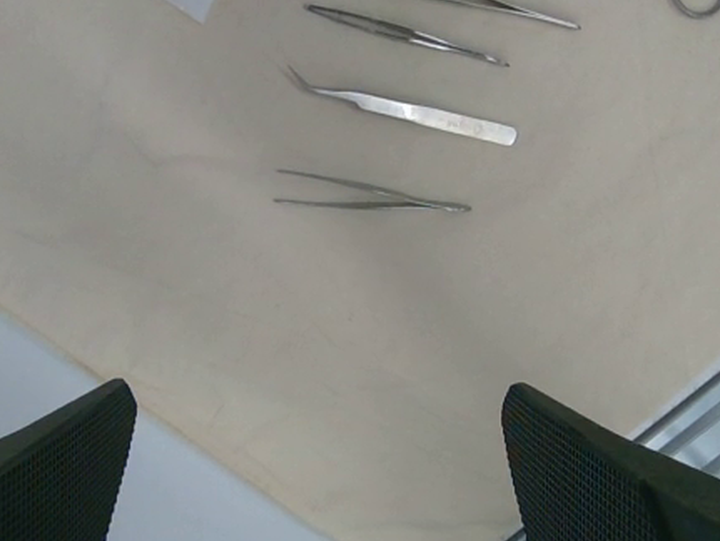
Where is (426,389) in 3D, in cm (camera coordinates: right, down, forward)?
(3.9, 7.1, 38.5)

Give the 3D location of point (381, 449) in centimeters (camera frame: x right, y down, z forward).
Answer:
(1.3, 11.0, 39.6)

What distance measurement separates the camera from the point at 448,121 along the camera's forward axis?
1.108 feet

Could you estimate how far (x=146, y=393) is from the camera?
0.381m

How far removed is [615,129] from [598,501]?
281 millimetres

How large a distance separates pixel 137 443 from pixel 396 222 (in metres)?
0.210

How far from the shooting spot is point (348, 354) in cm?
37.6

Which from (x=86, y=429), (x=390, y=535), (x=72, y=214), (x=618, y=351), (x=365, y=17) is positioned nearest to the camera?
(x=86, y=429)

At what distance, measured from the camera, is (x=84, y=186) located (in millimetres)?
342

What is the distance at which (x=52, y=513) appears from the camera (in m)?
0.099

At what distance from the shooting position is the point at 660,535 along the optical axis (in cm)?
8.1

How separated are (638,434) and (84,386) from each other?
0.337m

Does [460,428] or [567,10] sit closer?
[567,10]

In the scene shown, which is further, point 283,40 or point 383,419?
point 383,419

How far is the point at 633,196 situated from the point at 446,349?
0.129 m

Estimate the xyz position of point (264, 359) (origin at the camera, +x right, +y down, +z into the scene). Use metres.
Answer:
(-0.056, 0.052, 0.376)

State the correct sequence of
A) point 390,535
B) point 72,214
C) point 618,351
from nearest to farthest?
point 72,214 < point 618,351 < point 390,535

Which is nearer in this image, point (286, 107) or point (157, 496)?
point (286, 107)

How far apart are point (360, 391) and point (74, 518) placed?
0.282 metres

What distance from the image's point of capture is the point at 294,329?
37.1 centimetres

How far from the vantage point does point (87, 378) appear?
378mm

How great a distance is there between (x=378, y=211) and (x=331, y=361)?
0.302 feet

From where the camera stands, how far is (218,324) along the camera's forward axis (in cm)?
36.9
